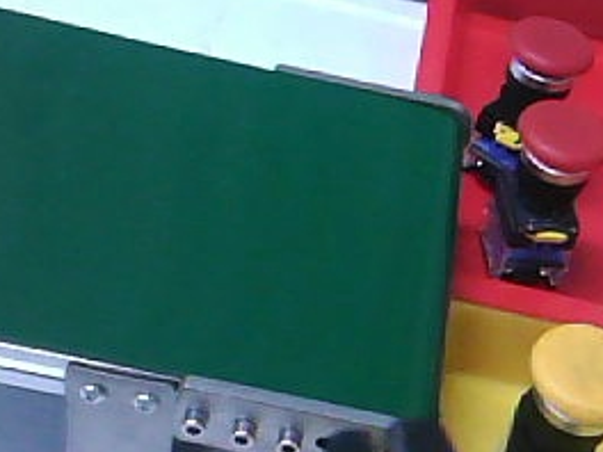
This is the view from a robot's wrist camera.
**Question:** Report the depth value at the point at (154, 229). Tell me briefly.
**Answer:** About 37.2 cm from the camera.

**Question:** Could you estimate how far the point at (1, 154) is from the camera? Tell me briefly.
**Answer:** Depth: 38.5 cm.

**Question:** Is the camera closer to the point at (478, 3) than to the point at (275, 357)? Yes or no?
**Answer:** No

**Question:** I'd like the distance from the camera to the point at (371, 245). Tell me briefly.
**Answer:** Roughly 38.0 cm from the viewpoint.

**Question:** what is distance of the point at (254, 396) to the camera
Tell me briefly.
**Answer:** That's 33.2 cm.

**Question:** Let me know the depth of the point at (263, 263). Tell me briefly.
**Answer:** Maybe 36.8 cm.

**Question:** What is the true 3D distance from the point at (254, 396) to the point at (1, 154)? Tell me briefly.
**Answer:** It comes to 12.5 cm.

